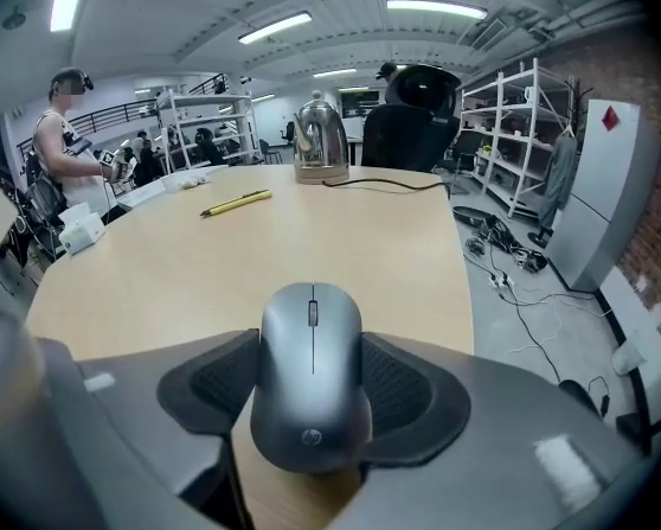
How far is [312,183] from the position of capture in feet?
1.411

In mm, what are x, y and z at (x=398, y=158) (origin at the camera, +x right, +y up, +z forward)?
(272, 404, 604)

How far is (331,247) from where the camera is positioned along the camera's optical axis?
225mm

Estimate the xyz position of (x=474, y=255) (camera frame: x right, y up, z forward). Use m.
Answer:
(1.229, 0.053, 1.330)

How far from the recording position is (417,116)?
447 millimetres

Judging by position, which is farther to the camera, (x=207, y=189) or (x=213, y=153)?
(x=213, y=153)

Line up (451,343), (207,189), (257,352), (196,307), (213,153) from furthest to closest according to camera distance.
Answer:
1. (213,153)
2. (207,189)
3. (196,307)
4. (451,343)
5. (257,352)

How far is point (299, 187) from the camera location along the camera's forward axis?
0.414 metres

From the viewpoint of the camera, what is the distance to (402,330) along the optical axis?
0.139 metres

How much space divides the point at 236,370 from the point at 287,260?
0.148m

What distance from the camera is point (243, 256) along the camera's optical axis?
0.215 m

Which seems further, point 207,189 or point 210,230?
point 207,189

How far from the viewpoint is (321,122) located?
35.2cm

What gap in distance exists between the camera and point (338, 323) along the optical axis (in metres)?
0.100

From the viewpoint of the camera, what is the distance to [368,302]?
0.527 ft

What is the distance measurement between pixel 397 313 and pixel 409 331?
18 mm

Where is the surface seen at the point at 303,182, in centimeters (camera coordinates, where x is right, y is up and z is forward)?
(-6.8, 21.9, 43.7)

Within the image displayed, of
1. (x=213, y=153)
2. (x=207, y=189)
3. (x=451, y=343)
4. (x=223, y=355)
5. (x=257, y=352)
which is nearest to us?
(x=223, y=355)

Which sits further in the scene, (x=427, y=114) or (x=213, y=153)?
(x=213, y=153)

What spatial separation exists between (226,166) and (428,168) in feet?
3.629

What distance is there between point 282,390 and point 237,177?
71.1 cm

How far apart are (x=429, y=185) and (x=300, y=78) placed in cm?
560.1

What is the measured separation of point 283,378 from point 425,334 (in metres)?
0.112
